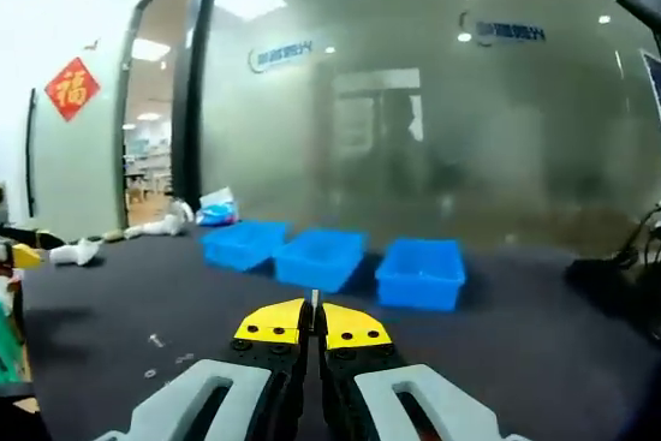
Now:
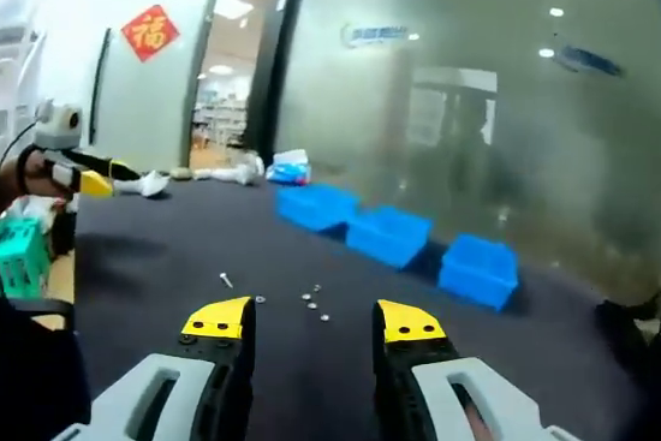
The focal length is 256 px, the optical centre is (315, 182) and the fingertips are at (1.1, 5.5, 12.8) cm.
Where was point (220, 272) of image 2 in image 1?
[151, 334]
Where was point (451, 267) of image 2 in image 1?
[388, 280]
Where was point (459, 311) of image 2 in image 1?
[406, 324]
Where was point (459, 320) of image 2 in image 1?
[407, 334]
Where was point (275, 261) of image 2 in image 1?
[206, 312]
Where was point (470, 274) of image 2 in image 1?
[411, 282]
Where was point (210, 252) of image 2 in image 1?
[147, 314]
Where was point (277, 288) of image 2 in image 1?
[208, 341]
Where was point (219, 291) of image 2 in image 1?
[157, 352]
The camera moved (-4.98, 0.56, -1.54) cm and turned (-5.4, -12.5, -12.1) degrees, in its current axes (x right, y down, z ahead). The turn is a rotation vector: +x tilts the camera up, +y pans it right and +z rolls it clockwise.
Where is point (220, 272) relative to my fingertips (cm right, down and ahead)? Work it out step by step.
In image 1: (151, 334)
Lens distortion: too large to triangulate
Depth: about 29.0 cm
Right of the camera: about -11.9 cm
Down from the camera: about 11.3 cm
Offset = (right, down, depth) - fingertips = (-11.9, 11.3, 29.0) - (1.1, 5.5, 12.8) = (-13.0, 5.8, 16.2) cm
Would closing now pinch that exact spot? no
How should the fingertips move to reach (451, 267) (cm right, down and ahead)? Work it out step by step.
In image 1: (388, 280)
Lens distortion: too large to triangulate
Depth: about 30.8 cm
Right of the camera: about 19.0 cm
Down from the camera: about 11.9 cm
Offset = (right, down, depth) - fingertips = (19.0, 11.9, 30.8) - (1.1, 5.5, 12.8) = (17.9, 6.4, 18.0) cm
Would closing now pinch that exact spot? no
